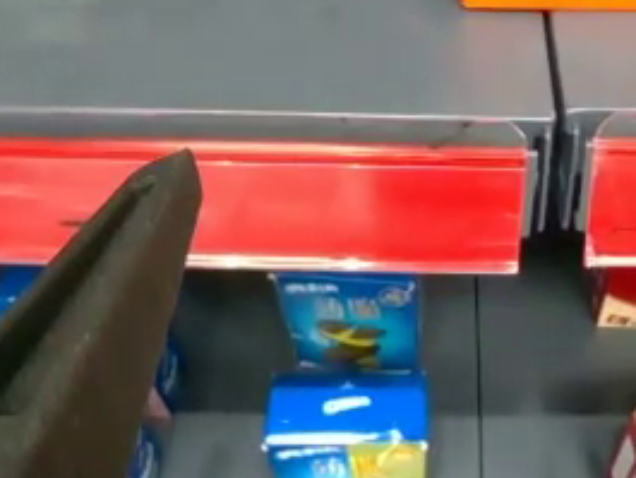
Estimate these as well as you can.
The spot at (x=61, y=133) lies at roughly 25 cm from the camera.
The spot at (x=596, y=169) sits 22 cm from the camera.
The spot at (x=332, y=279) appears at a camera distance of 54 cm.
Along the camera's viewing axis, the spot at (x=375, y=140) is 23 cm out.
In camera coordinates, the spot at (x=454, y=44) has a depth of 25 cm.
